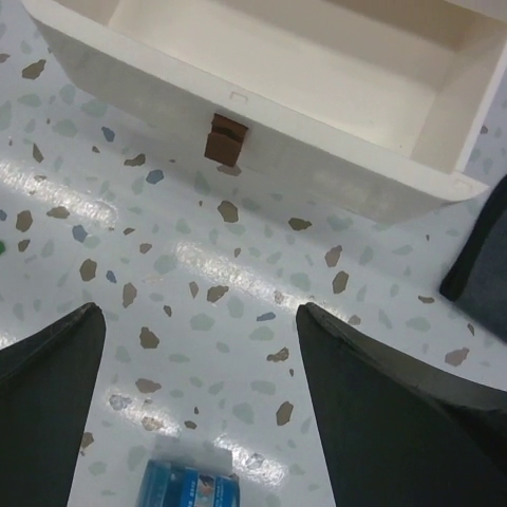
- The blue roll sideways from the fingers: how far? Roughly is fine. Reply in plain English.
- Just about 11 millimetres to the left.
